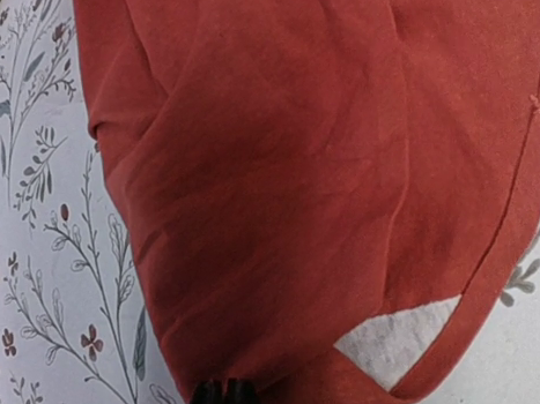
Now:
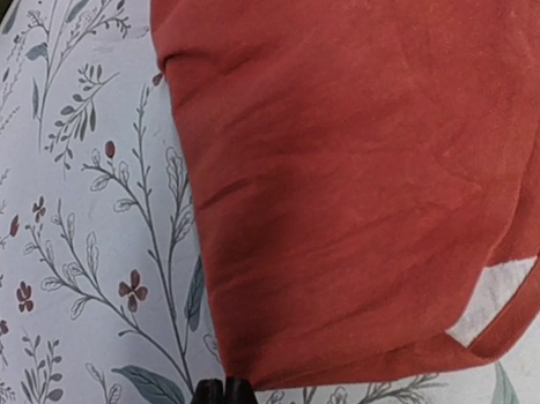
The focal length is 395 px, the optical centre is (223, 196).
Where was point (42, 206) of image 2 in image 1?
[15, 260]
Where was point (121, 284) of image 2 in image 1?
[82, 336]
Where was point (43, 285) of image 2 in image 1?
[22, 333]
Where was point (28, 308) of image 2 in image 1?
[12, 353]
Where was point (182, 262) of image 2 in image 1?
[127, 320]
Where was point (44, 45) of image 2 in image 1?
[7, 103]
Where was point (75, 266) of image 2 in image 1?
[46, 317]
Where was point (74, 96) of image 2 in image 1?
[33, 157]
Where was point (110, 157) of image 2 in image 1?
[65, 220]
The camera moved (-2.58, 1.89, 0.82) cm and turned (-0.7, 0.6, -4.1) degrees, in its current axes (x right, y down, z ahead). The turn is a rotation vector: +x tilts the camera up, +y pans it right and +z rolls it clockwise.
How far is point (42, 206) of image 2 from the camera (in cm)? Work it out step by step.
In image 1: (15, 260)
Lens distortion: too large to triangulate
Estimated depth ~ 17.8 cm
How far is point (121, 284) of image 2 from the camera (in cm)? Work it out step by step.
In image 1: (82, 336)
Lens distortion: too large to triangulate
Estimated depth ~ 14.1 cm
